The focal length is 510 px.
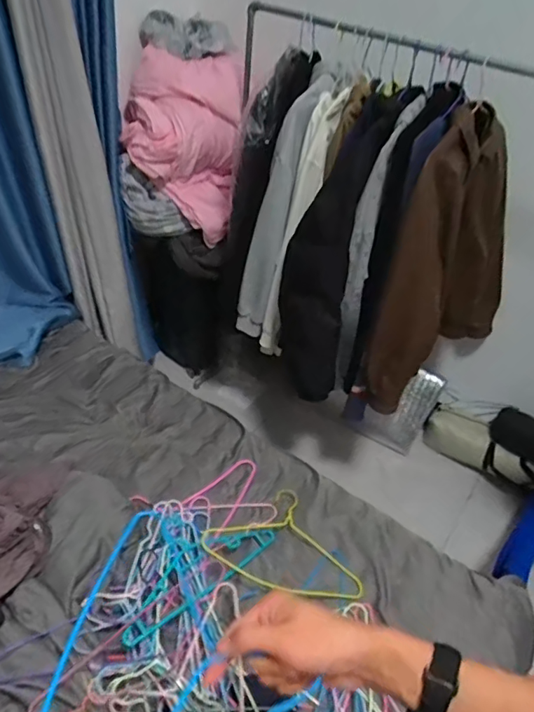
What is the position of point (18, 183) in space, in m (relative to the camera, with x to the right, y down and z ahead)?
(-0.735, -0.511, 1.523)

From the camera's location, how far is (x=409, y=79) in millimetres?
1363

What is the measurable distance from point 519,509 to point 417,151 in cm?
133.8

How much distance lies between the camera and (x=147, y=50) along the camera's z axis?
175.4 centimetres

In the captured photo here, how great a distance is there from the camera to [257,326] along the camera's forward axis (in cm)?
163.4

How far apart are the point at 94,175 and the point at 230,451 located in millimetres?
973

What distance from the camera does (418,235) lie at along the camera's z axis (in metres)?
1.261

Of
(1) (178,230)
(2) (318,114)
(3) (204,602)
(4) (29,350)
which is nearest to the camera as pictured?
(3) (204,602)

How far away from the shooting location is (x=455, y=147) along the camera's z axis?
122.5 cm

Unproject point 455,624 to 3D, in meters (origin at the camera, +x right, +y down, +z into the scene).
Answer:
(0.379, 0.539, 1.032)

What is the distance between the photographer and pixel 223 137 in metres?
1.700

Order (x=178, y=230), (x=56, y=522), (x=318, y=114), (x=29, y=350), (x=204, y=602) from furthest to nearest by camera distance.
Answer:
1. (x=178, y=230)
2. (x=29, y=350)
3. (x=318, y=114)
4. (x=56, y=522)
5. (x=204, y=602)

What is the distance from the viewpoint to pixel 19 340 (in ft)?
5.666

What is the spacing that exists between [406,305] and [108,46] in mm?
1125

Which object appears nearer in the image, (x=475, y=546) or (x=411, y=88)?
(x=411, y=88)

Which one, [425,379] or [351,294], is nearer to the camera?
[351,294]

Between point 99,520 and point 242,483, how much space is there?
1.135 feet

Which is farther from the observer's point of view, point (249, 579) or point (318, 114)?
point (318, 114)

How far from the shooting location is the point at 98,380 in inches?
58.31

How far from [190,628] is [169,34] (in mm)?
1765

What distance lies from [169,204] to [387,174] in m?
0.796

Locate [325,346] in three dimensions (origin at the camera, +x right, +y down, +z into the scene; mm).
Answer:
(163, -26, 1436)

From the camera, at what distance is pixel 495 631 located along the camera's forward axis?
103.4 centimetres
